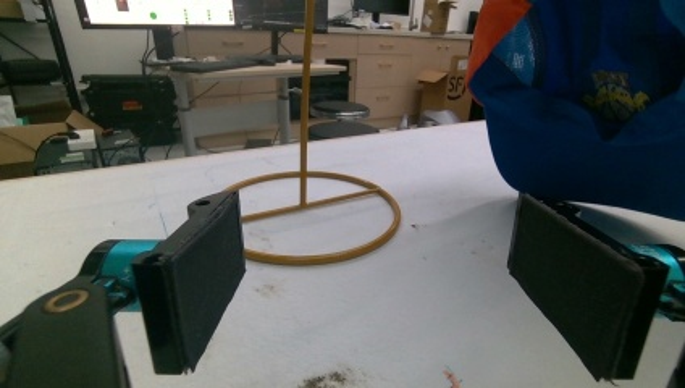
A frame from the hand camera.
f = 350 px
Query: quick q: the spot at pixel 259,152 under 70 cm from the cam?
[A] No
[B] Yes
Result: B
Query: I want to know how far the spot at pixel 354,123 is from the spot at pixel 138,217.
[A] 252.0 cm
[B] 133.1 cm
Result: B
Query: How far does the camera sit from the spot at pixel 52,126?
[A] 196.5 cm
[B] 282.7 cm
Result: A
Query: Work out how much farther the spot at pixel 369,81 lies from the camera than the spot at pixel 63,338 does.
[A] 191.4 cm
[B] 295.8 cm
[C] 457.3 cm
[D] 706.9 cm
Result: B
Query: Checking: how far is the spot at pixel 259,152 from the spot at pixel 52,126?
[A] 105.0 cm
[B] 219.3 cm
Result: B
